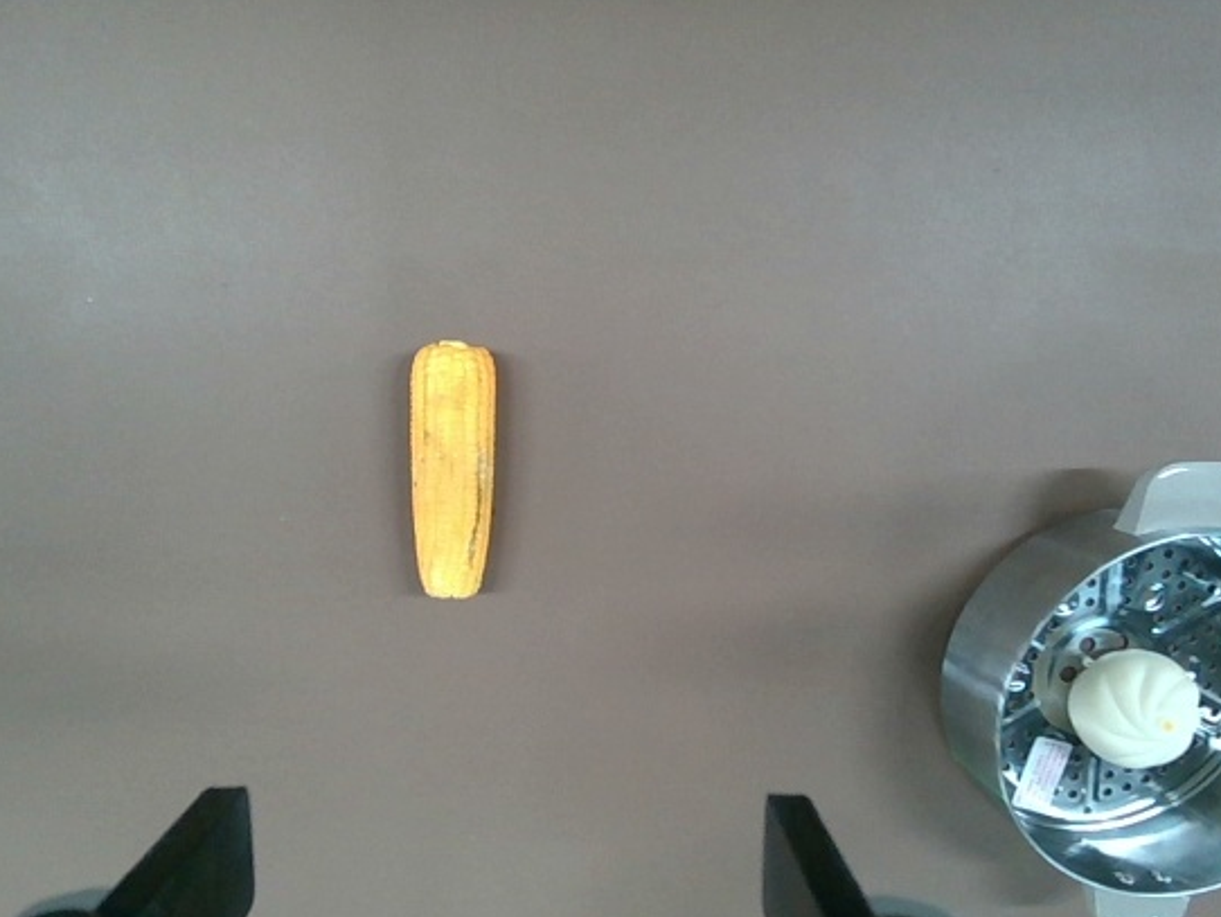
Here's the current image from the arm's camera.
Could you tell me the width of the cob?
Around 0.049 m
